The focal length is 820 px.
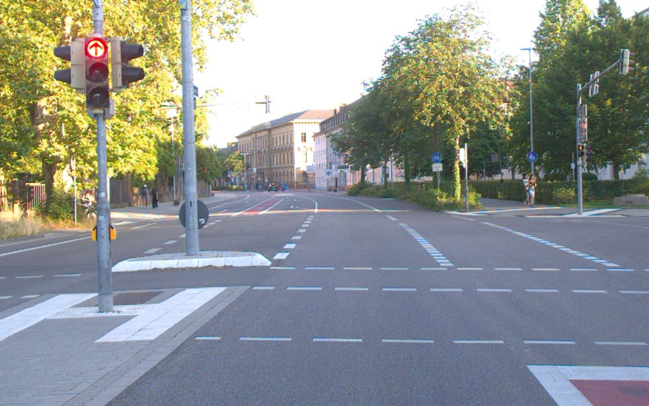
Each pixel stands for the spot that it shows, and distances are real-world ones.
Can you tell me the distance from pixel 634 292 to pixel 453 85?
3073 centimetres

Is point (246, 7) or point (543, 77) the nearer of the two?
point (246, 7)

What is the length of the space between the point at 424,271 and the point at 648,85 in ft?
111

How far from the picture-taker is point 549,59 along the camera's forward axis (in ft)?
175

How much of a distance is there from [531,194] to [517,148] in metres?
12.6

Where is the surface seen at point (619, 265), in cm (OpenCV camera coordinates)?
(565, 114, 1541)

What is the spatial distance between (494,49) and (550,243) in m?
23.7

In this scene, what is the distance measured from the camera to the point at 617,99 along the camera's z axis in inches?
1700

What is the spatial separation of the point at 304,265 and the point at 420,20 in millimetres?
36202

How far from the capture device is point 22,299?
1217 cm

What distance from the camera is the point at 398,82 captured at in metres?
42.3

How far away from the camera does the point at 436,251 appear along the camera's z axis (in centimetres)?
1860

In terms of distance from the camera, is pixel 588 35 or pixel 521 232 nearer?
pixel 521 232

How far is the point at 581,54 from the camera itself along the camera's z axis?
44.8m

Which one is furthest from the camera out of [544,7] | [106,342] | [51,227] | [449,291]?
[544,7]

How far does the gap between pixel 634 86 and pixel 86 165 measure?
2871 centimetres

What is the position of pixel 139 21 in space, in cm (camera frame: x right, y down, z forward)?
(-862, -807, 3866)

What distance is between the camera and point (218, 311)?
992cm

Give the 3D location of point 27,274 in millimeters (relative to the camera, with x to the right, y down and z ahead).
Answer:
(-5735, 1307, 16297)

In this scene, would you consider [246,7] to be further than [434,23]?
No

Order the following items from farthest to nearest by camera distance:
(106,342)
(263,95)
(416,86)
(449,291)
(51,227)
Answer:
(416,86) > (263,95) > (51,227) > (449,291) > (106,342)

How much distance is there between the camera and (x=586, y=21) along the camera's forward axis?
46456 millimetres

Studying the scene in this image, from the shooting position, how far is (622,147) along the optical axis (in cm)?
4396
